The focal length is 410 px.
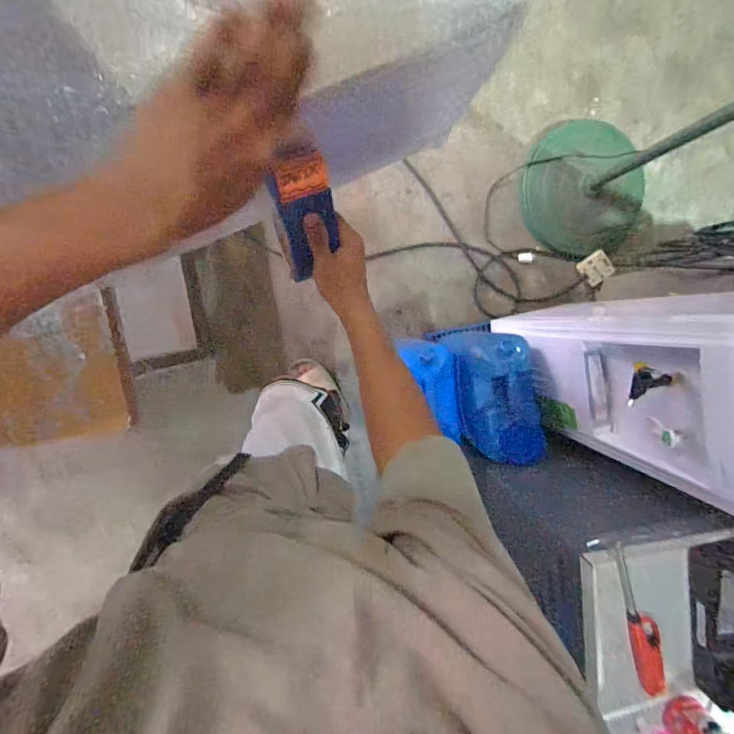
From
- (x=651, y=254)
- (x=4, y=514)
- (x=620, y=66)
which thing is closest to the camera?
(x=4, y=514)

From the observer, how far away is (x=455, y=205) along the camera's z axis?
142.7 centimetres

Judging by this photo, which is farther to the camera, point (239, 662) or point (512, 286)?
point (512, 286)

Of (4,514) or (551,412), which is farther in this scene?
(4,514)

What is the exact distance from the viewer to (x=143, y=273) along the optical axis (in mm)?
1188

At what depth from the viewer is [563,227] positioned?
4.793 ft

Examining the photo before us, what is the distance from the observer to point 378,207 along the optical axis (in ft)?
4.64

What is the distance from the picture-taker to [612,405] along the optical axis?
926mm

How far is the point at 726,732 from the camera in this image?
62.7cm

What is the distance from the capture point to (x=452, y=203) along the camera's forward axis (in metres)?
1.42

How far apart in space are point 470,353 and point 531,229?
68.5 centimetres

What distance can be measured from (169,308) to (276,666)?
1.23 meters

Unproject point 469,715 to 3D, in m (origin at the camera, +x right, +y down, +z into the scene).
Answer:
(0.051, 0.173, 0.203)

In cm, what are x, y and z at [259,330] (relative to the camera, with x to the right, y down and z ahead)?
(-37.9, -12.8, 144.4)

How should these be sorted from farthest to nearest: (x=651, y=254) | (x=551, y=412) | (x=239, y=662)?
1. (x=651, y=254)
2. (x=551, y=412)
3. (x=239, y=662)

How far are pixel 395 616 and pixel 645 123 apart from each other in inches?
76.55

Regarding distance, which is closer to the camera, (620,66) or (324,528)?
(324,528)

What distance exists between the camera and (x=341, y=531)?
0.38m

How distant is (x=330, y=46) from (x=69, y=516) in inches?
59.41

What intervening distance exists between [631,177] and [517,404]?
0.95 meters

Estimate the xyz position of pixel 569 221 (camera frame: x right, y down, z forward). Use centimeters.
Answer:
(71.9, -51.6, 145.5)

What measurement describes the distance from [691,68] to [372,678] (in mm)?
2152

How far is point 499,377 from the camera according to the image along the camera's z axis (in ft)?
3.52
